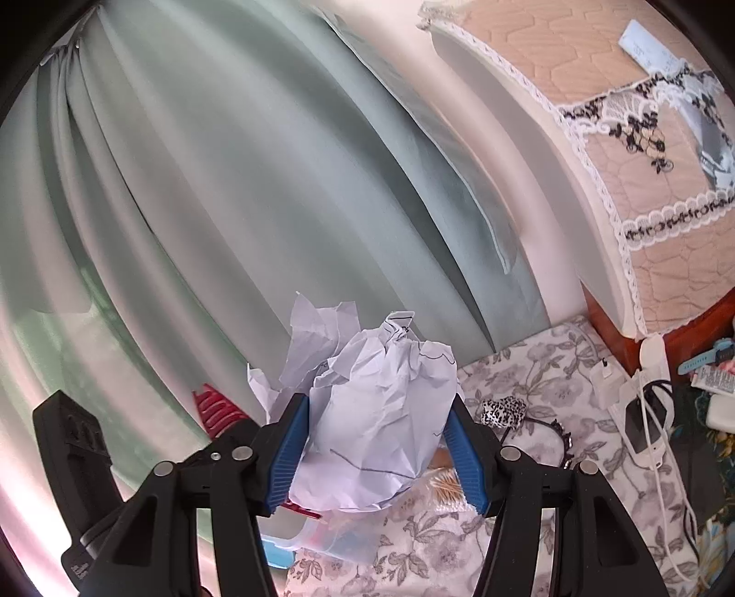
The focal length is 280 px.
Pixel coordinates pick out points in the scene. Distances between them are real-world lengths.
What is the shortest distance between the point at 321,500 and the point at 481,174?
0.433 metres

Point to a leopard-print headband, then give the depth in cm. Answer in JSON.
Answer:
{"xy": [503, 409], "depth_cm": 36.8}

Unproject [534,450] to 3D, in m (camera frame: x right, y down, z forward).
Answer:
(0.232, 0.181, 0.325)

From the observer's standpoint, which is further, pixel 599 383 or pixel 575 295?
pixel 575 295

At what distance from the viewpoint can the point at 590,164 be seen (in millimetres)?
186

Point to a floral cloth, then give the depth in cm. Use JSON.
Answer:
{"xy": [528, 368], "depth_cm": 45.9}

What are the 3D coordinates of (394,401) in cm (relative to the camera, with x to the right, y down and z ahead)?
(0.7, 2.5, 8.8)

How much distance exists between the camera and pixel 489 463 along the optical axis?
0.223 ft

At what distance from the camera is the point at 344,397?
9.4 centimetres

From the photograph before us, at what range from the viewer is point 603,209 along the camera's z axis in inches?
8.13

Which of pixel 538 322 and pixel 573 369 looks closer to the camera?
pixel 573 369

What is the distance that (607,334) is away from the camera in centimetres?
33.3

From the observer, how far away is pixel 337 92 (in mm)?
327

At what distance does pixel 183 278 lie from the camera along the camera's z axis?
50.4 centimetres

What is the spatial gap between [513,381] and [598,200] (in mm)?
347

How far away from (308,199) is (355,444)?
1.423 feet

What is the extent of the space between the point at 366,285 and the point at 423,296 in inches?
4.00

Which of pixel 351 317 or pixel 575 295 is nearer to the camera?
pixel 351 317

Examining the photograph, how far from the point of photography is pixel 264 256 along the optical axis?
467mm
